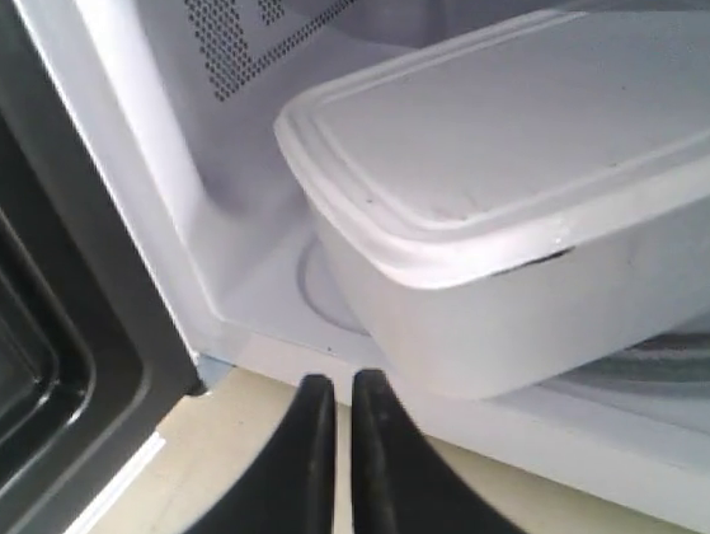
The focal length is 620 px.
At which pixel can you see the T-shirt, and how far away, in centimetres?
not in the image
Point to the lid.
507,137
